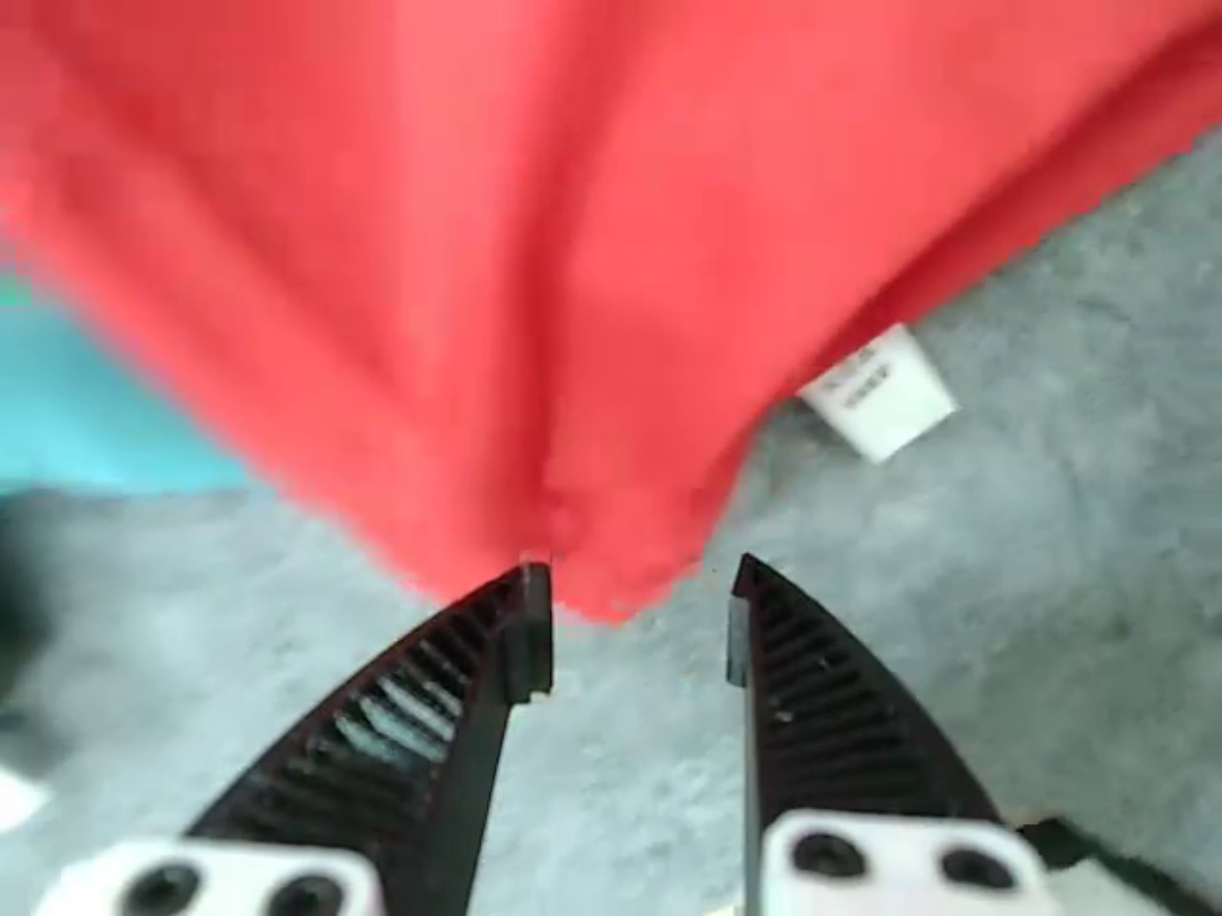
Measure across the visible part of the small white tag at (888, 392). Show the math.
Physical size: about 1.7 cm
Endpoints: (834, 430), (931, 364)
Apparent size = sqrt((931 - 834)^2 + (430 - 364)^2) = 117 px
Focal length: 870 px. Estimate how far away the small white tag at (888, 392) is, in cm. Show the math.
Distance from the camera = focal length * physical size / apparent size = 870 * 1.7 / 117 = 12.6 cm
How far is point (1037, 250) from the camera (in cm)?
12.4
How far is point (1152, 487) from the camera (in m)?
0.135
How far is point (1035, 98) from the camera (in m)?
0.106
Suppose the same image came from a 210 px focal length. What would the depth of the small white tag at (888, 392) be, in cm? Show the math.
Distance from the camera = focal length * physical size / apparent size = 210 * 1.7 / 117 = 3.1 cm
